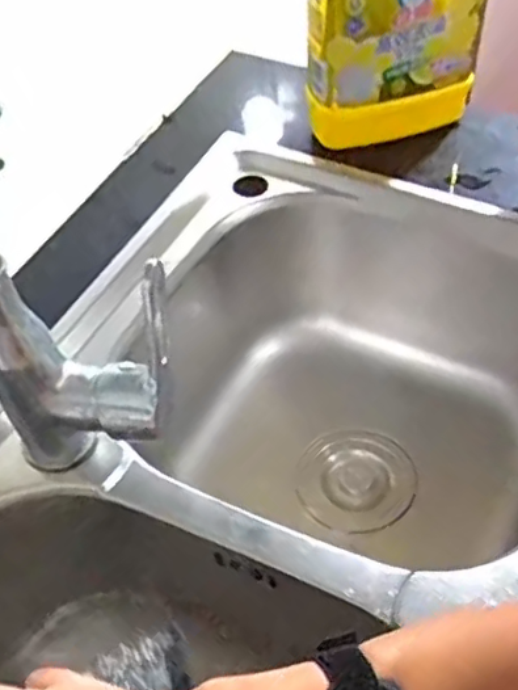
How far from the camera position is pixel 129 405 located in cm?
44.0

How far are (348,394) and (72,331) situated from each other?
28.2cm

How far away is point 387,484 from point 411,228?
0.721 ft

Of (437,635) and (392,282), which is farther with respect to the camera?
(392,282)

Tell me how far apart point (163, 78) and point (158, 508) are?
49.0 cm

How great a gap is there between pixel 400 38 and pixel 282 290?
231mm

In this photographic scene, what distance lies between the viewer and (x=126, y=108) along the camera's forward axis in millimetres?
733

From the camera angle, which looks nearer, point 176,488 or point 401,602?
point 401,602

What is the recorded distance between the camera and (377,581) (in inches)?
16.57

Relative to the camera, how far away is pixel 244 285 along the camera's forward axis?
72.1 cm

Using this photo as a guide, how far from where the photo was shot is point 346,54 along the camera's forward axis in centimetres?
60.8

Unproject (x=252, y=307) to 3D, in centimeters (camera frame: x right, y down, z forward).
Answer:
(-0.5, -3.4, 72.9)

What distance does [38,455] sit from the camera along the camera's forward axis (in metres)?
0.48

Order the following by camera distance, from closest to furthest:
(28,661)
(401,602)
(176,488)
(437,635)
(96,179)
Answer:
(437,635) < (401,602) < (176,488) < (28,661) < (96,179)

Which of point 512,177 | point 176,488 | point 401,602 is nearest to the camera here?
point 401,602

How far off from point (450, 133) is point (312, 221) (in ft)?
0.52

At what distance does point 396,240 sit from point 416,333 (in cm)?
9.1

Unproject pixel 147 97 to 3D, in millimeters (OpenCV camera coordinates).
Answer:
(-105, -233, 761)

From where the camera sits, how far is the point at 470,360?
661 millimetres

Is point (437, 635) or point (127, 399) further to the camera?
point (127, 399)

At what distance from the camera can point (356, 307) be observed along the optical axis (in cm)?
69.9

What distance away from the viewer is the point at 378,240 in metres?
0.65

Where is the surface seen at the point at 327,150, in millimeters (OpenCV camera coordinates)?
(61, -168, 677)
